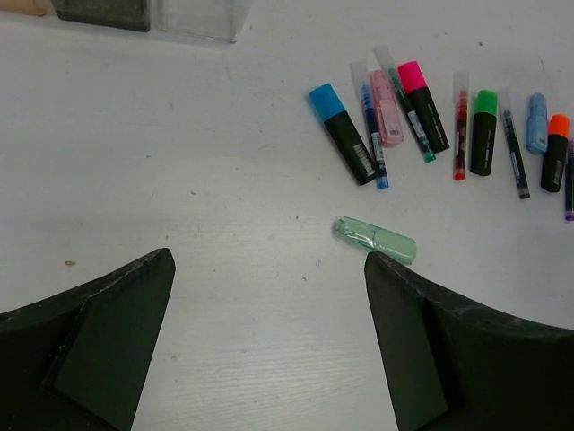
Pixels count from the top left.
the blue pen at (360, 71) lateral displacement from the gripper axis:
Right 90 mm.
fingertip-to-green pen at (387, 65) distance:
336 mm.
